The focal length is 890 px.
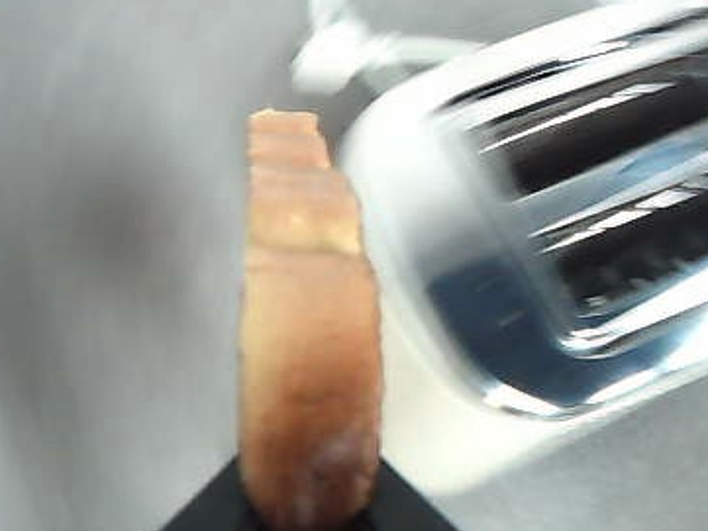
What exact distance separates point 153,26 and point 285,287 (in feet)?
1.761

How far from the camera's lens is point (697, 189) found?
0.364m

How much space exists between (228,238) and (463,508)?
0.682 feet

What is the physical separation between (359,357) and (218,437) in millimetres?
399

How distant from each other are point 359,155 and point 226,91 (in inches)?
10.32

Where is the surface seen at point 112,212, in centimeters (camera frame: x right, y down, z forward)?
(-14.7, -3.2, 53.5)

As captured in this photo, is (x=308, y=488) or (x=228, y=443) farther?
(x=228, y=443)

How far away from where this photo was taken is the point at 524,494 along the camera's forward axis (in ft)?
1.615

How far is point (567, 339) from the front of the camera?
32.9 centimetres

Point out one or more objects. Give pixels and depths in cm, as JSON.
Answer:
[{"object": "bread", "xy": [304, 336], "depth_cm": 10.0}]

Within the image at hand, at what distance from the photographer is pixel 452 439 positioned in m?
0.371

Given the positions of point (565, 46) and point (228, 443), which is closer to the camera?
point (565, 46)

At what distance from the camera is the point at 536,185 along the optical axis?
1.156 ft

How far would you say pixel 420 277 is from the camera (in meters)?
0.333

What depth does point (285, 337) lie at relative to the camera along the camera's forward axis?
99 millimetres

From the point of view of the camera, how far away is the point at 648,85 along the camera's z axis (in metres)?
0.382

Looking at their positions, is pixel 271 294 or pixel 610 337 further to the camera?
pixel 610 337

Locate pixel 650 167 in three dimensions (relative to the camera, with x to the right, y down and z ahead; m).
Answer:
(0.118, -0.039, 0.365)
